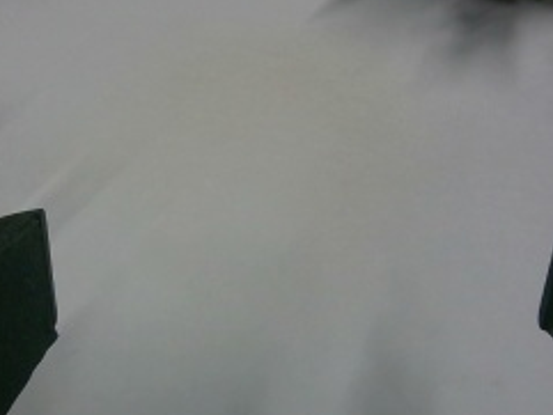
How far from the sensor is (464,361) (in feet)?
0.530

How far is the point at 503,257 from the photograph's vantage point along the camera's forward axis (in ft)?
0.643

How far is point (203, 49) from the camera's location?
301mm

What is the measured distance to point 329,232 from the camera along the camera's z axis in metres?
0.198

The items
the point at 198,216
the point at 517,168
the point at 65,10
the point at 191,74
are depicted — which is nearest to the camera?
the point at 198,216

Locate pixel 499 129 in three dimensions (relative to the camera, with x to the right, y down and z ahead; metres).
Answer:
(0.113, -0.040, 0.261)

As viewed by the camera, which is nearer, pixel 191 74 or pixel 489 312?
pixel 489 312

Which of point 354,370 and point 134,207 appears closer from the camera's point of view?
point 354,370

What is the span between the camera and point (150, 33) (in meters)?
0.311

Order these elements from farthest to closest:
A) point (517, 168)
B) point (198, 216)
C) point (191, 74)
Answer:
1. point (191, 74)
2. point (517, 168)
3. point (198, 216)

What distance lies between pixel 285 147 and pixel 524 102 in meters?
0.144

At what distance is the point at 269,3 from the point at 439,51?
123 millimetres

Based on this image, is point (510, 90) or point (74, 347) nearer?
point (74, 347)

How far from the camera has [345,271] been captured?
18.4 centimetres

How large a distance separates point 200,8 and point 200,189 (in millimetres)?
187

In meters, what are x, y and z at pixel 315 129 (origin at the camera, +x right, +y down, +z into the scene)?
(0.019, -0.038, 0.248)

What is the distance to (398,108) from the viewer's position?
0.877ft

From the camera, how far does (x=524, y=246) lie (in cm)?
20.1

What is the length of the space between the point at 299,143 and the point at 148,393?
0.446 feet

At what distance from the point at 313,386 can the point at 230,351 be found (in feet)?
0.090

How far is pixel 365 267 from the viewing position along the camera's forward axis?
18.7cm

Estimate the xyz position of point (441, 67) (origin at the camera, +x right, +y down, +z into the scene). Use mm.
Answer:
(98, -84, 304)

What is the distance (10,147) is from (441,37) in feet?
0.882
